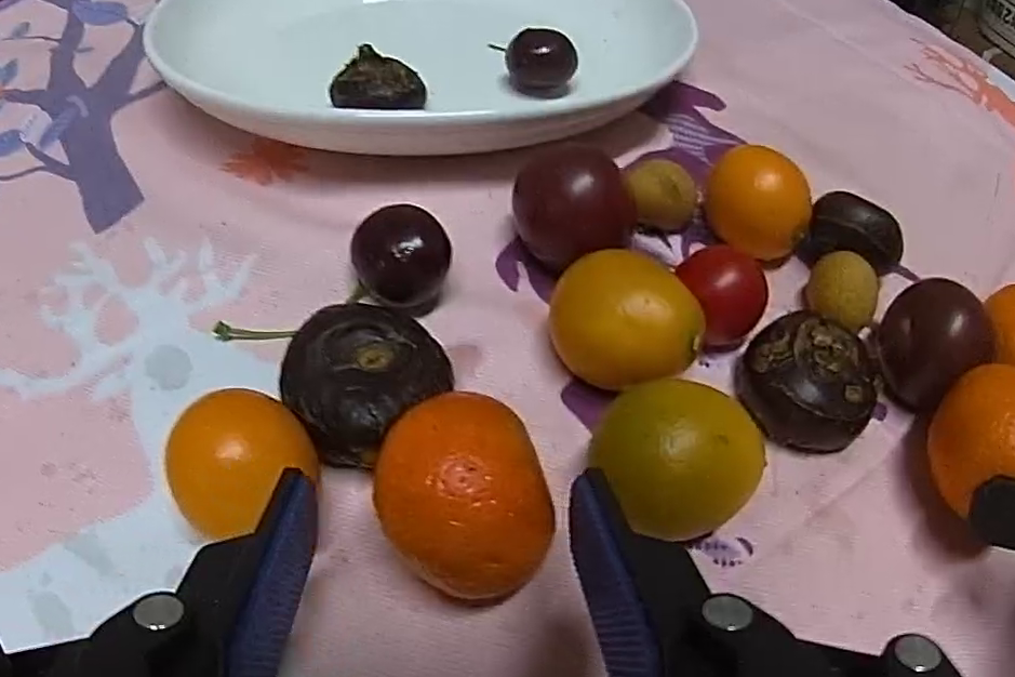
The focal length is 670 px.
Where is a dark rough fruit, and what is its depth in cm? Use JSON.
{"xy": [806, 379], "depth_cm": 15.6}
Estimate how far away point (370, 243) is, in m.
0.181
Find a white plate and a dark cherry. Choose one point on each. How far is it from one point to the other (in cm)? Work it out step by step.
White plate: at (254, 37), depth ≈ 30.0 cm
Dark cherry: at (398, 252), depth ≈ 17.9 cm
Offset across the image ≈ 14.7 cm
Depth offset = 30.0 - 17.9 = 12.1 cm
Total distance = sqrt(offset across the image^2 + depth offset^2) = sqrt(14.7^2 + 12.1^2) = 19.0 cm
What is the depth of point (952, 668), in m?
0.057
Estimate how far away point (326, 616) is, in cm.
13.5
